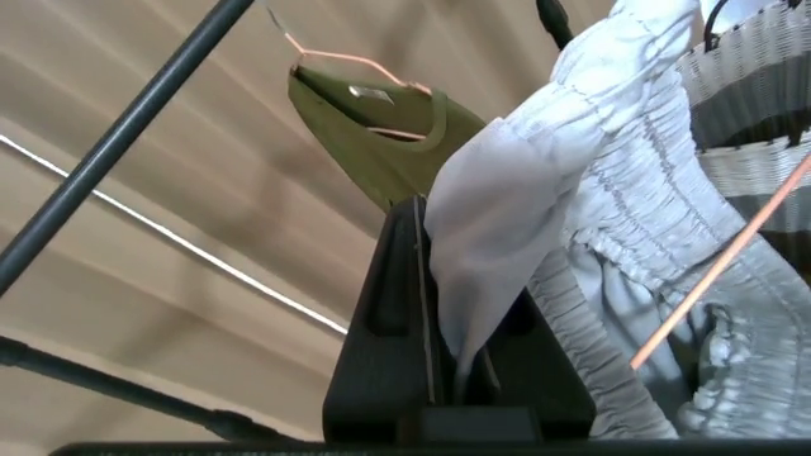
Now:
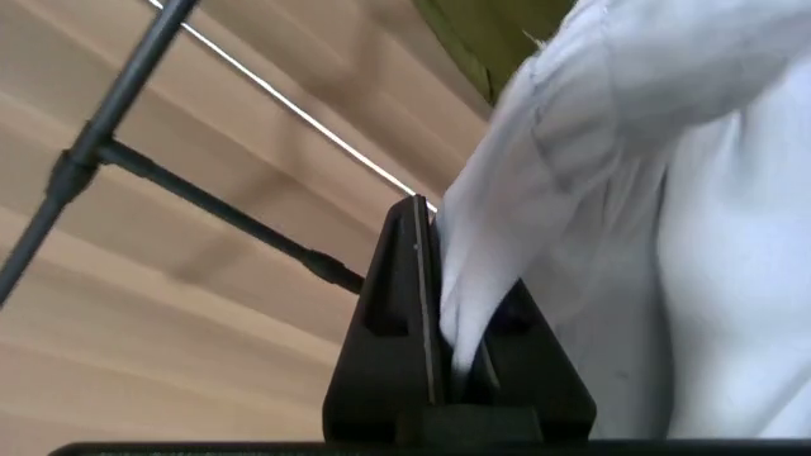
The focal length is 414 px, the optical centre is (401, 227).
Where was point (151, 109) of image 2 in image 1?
[30, 267]
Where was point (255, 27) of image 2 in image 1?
[155, 180]
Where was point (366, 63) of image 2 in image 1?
[270, 204]
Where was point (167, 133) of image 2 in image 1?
[49, 289]
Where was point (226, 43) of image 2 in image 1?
[122, 197]
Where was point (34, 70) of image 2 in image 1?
out of view
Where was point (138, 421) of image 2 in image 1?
out of view
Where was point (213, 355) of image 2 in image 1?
out of view
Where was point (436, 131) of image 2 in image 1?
[342, 256]
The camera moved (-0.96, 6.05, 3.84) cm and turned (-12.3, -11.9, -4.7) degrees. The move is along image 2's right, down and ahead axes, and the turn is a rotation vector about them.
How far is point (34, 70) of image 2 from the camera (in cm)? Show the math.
In image 1: out of view, so can't triangulate
Estimated depth ≈ 51.3 cm
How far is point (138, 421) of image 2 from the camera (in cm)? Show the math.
In image 1: out of view, so can't triangulate
Estimated depth ≈ 86.1 cm
